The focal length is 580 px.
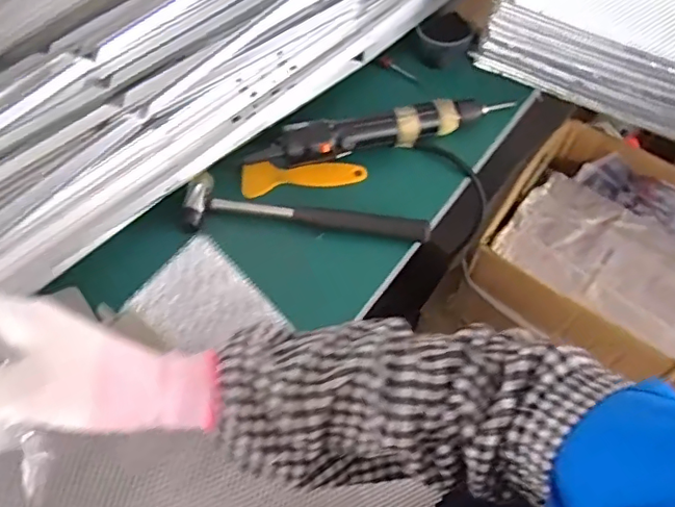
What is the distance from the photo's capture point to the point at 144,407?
12.72 inches

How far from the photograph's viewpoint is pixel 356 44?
24.94 inches

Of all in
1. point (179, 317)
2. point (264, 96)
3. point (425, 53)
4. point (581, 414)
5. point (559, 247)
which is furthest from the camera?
point (559, 247)

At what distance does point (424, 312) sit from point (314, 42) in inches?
16.63

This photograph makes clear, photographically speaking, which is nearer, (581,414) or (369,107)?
(581,414)

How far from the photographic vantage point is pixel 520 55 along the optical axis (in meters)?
0.641

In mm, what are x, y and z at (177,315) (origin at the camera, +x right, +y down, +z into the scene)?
(-133, 52, 471)

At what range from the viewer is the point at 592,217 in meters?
0.772

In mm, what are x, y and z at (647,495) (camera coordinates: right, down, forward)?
(135, 106, 255)

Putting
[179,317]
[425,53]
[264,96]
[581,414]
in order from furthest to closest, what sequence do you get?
1. [425,53]
2. [264,96]
3. [179,317]
4. [581,414]

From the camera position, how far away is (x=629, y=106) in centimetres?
63.5

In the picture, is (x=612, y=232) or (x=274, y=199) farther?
(x=612, y=232)

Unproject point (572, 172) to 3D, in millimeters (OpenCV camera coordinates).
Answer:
(317, -109, 801)

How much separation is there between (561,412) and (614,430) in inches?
1.28

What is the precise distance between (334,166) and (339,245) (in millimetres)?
85

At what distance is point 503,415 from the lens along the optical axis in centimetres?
32.7

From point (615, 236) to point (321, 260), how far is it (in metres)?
0.403

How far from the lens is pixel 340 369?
13.66 inches

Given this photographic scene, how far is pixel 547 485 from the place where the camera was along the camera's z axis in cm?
30.5

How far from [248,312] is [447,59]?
1.249 feet

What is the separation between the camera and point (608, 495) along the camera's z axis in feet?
0.896

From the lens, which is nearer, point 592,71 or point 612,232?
point 592,71

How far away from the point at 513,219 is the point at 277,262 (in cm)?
33.4
